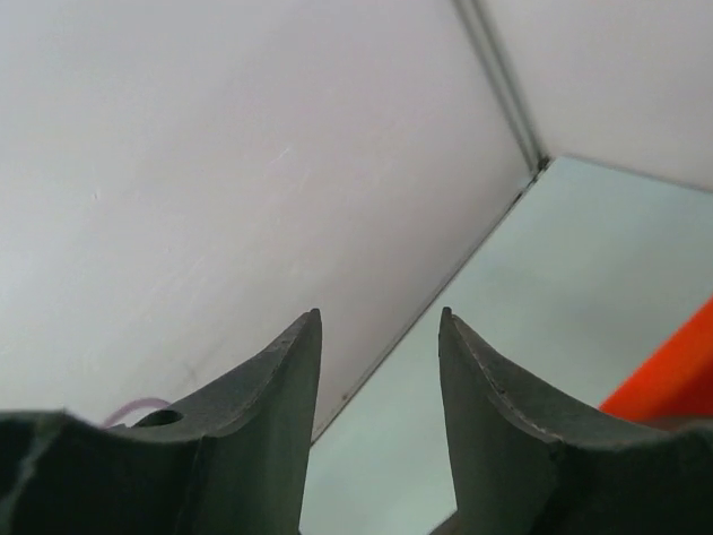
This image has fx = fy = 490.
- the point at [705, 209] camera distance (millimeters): 612
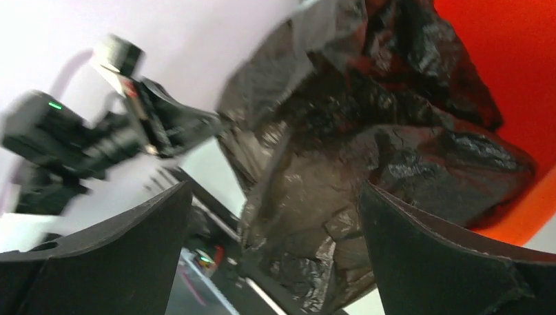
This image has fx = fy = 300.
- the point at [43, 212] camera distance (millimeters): 388
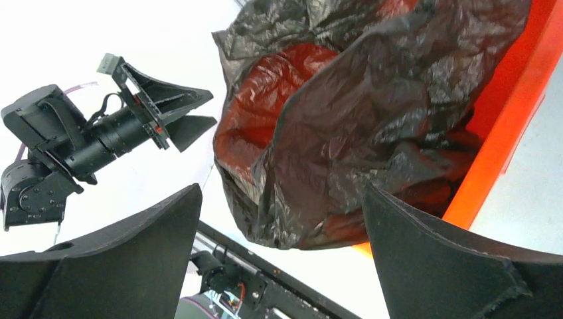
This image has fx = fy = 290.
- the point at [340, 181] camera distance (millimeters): 199
